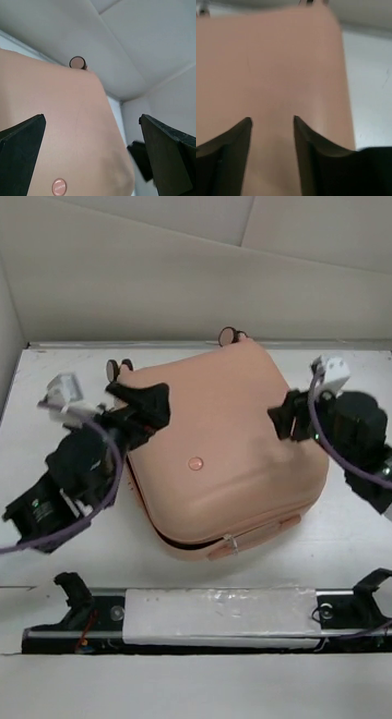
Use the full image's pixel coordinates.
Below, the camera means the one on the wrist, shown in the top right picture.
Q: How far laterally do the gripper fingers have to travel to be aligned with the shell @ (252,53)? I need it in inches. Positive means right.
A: -1.4
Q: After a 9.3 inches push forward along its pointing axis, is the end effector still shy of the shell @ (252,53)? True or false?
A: False.
